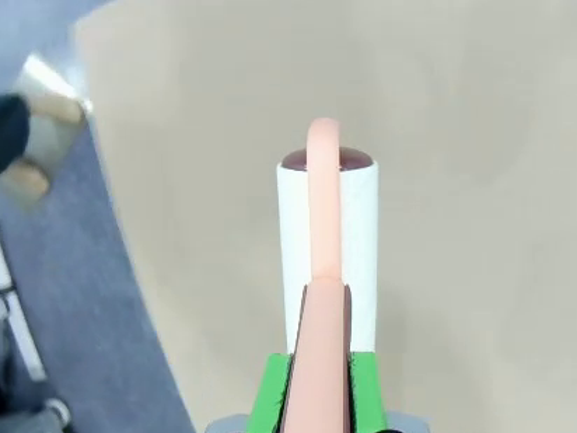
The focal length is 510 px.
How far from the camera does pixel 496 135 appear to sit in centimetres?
36.3

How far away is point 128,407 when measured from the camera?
1.379 metres

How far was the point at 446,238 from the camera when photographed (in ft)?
1.232

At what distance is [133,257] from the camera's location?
408 mm

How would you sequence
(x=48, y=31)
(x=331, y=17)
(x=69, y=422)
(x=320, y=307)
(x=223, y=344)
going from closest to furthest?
(x=320, y=307), (x=331, y=17), (x=223, y=344), (x=48, y=31), (x=69, y=422)

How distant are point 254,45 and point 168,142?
0.332ft

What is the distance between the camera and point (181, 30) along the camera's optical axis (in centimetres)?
38.7

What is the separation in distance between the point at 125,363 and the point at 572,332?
49.74 inches

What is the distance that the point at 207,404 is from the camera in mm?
413

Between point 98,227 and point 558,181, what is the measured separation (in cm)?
122.5

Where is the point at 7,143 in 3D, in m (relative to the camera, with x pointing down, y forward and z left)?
(-0.189, 1.126, 0.697)

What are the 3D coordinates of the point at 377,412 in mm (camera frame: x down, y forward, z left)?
(50, 123, -23)

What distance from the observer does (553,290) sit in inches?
14.47

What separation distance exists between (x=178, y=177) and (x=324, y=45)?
6.01 inches

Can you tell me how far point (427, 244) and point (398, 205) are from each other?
38mm

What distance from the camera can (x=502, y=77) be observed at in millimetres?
359

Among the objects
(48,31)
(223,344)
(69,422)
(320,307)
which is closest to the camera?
(320,307)

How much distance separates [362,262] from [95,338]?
52.77 inches

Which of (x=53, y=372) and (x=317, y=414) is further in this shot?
(x=53, y=372)

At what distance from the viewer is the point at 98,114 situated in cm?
40.2

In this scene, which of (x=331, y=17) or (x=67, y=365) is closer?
(x=331, y=17)

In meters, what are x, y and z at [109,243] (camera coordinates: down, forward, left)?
(0.069, 1.339, 0.491)
